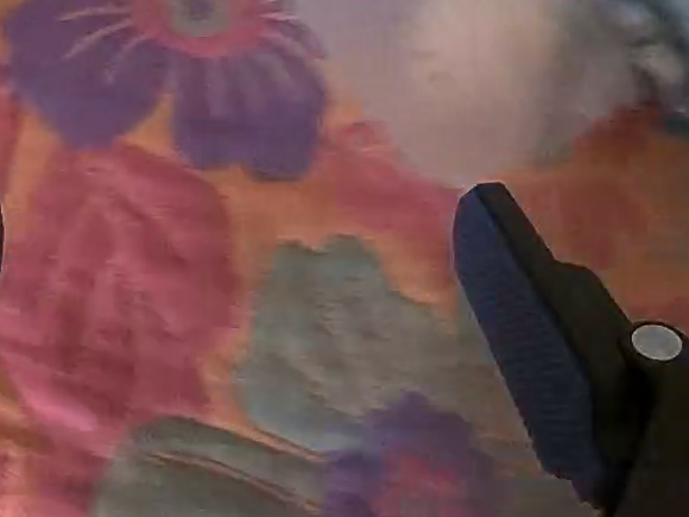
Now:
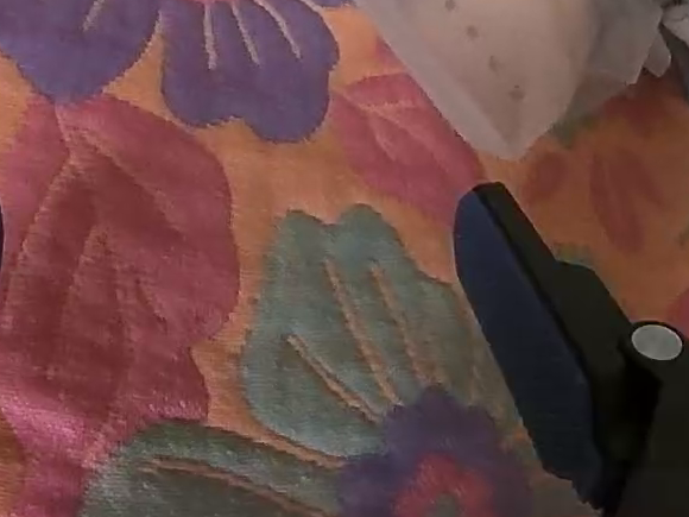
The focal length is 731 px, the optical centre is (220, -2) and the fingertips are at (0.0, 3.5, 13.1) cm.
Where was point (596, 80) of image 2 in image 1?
[569, 117]
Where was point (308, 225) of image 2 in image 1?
[298, 252]
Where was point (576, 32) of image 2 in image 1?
[548, 74]
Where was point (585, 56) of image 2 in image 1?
[556, 96]
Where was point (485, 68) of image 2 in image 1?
[460, 111]
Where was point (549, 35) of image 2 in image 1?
[522, 78]
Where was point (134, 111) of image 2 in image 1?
[147, 156]
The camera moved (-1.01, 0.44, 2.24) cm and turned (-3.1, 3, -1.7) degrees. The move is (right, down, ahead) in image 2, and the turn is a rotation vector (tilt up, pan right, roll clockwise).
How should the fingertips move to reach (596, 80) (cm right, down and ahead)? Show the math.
Match in image 1: (569, 117)
Lens distortion: too large to triangulate
Estimated depth ~ 16.3 cm
Right of the camera ~ 9.3 cm
Down from the camera ~ 2.0 cm
Offset = (right, down, depth) - fingertips = (9.3, 2.0, 16.3) - (0.0, 3.5, 13.1) = (9.3, -1.5, 3.2) cm
Between the fingers? no
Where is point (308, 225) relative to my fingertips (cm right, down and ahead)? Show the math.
Match in image 1: (298, 252)
Lens distortion: small
Corrected for the turn = (298, 252) rotated by (3.1, -3, 1.7) degrees = (252, 209)
Parallax in x = 252 - 308 = -56 px
Pixels from centre = 252 - 220 = 32 px
Depth = (focal length * move right - pixels from centre * move ahead) / parallax = (731 * (-1.01) - 32 * 2.24) / (-56) = (-738.31 - 71.68) / (-56) = -809.99 / (-56) = 14.5 cm
Right of the camera ~ 1.8 cm
Down from the camera ~ 4.7 cm
Offset = (right, down, depth) - fingertips = (1.8, 4.7, 14.5) - (0.0, 3.5, 13.1) = (1.8, 1.2, 1.4) cm
Between the fingers? maybe
